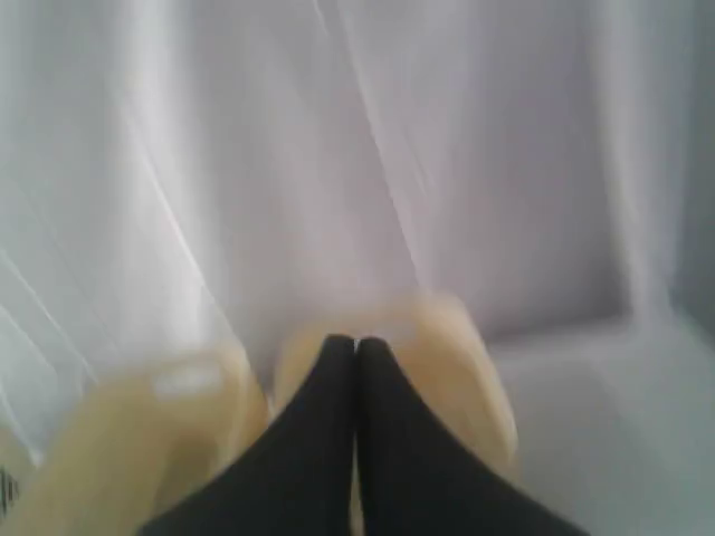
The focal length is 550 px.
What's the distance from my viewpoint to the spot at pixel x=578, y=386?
61.4 cm

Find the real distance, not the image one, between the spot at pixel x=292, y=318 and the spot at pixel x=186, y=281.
14.0 cm

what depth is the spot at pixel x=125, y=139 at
60.8 cm

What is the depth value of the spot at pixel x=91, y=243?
66.6 cm

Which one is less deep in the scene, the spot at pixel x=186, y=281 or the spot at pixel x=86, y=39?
The spot at pixel x=86, y=39

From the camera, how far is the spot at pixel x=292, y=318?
70.4 cm

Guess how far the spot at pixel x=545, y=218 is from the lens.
63.6 cm

